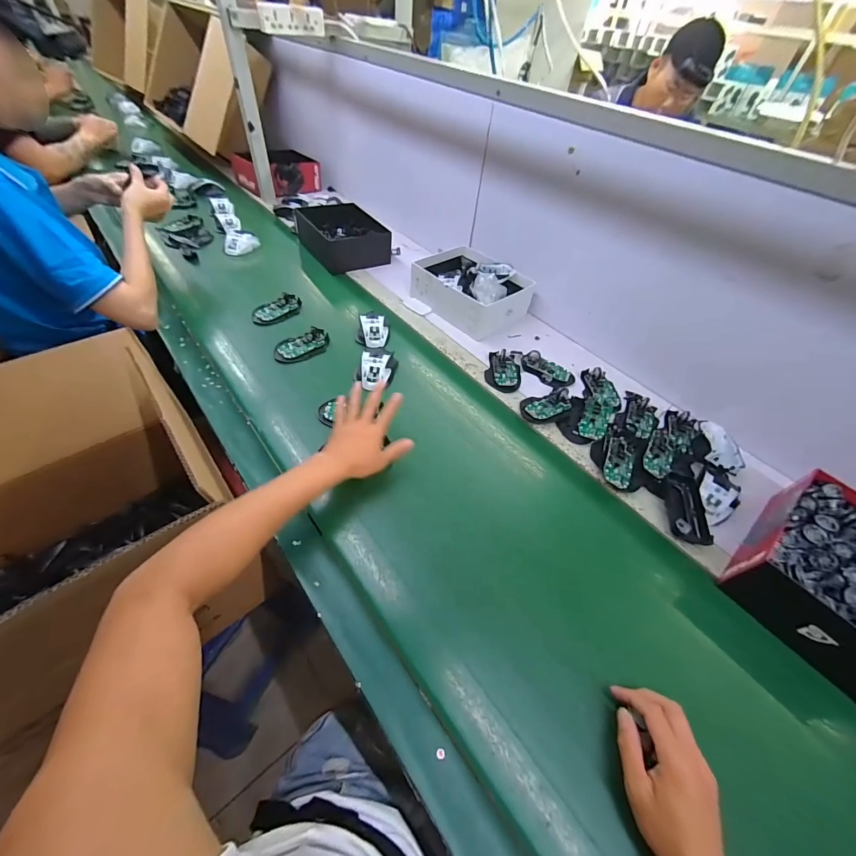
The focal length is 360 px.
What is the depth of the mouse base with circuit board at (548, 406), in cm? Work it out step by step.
Edge pixels: (521, 415), (571, 400)
Real span ~ 9.9 cm
Span in pixels = sqrt((571 - 521)**2 + (415 - 400)**2) = 52 px
Distance from the camera = focal length * real span / span in pixels = 360 * 9.9 / 52 = 68.5 cm
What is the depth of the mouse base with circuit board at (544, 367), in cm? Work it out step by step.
Edge pixels: (522, 355), (570, 385)
Real span ~ 12.0 cm
Span in pixels = sqrt((570 - 522)**2 + (385 - 355)**2) = 57 px
Distance from the camera = focal length * real span / span in pixels = 360 * 12.0 / 57 = 75.8 cm
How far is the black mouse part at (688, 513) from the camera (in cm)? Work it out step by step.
Edge pixels: (673, 472), (695, 545)
Real span ~ 11.6 cm
Span in pixels = sqrt((695 - 673)**2 + (545 - 472)**2) = 76 px
Distance from the camera = focal length * real span / span in pixels = 360 * 11.6 / 76 = 54.9 cm
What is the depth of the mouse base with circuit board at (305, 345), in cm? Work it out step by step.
Edge pixels: (274, 359), (327, 334)
Real span ~ 12.1 cm
Span in pixels = sqrt((327 - 274)**2 + (359 - 334)**2) = 59 px
Distance from the camera = focal length * real span / span in pixels = 360 * 12.1 / 59 = 73.8 cm
